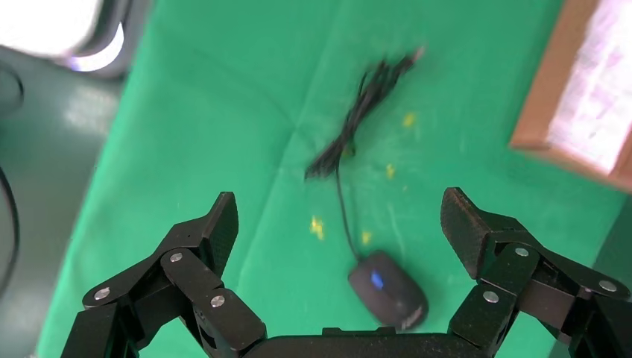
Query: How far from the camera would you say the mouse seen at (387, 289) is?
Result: 32.6 cm
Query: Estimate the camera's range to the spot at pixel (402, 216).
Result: 35.3 cm
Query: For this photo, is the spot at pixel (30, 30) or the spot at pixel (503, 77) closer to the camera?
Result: The spot at pixel (30, 30)
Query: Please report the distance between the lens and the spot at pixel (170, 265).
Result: 9.6 cm
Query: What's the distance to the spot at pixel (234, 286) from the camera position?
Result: 32.5 cm
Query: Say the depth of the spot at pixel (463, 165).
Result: 35.9 cm
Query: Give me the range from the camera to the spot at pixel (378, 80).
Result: 32.2 cm
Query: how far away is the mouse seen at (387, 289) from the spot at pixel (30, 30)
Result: 38.7 cm
